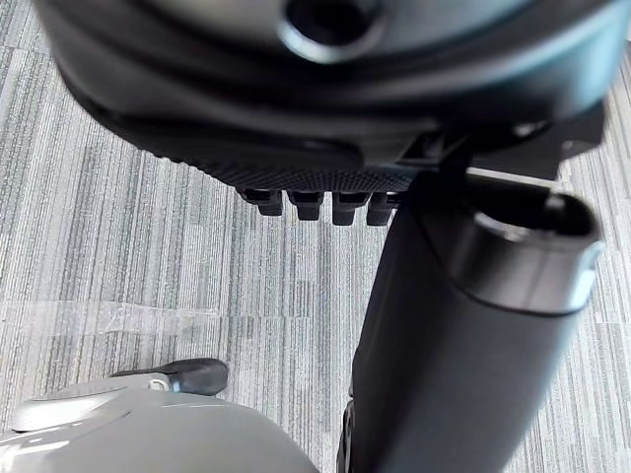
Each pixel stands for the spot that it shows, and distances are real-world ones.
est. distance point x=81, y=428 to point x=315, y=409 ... 52 centimeters.
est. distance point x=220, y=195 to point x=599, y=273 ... 122 centimeters.
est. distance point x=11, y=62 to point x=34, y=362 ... 55 centimeters.
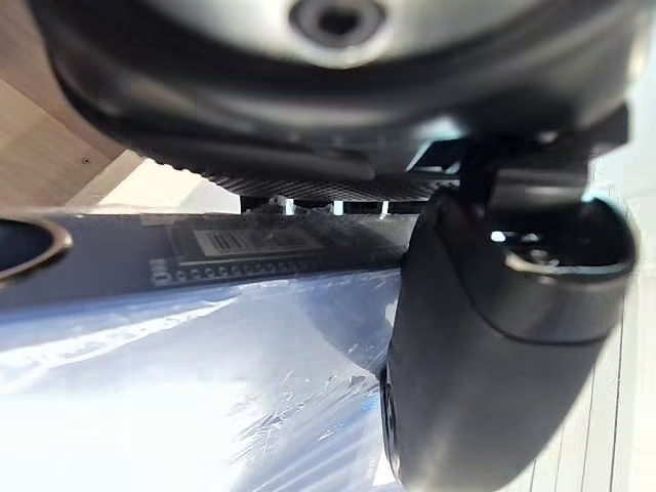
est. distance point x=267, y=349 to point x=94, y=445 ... 4 centimeters.
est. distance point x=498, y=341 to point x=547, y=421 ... 2 centimeters.
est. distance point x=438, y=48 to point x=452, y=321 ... 4 centimeters.
